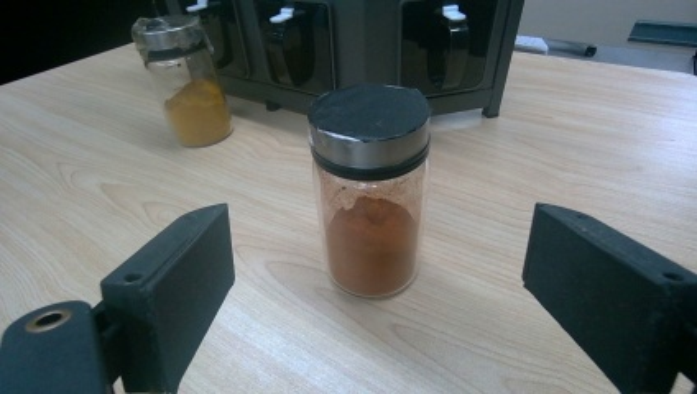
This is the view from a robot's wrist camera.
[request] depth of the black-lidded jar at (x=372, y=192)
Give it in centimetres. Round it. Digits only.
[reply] 17
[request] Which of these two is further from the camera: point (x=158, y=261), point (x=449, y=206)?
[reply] point (x=449, y=206)
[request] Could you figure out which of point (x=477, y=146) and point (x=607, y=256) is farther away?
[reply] point (x=477, y=146)
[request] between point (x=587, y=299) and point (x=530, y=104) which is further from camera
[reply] point (x=530, y=104)
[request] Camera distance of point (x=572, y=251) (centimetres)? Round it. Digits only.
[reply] 8
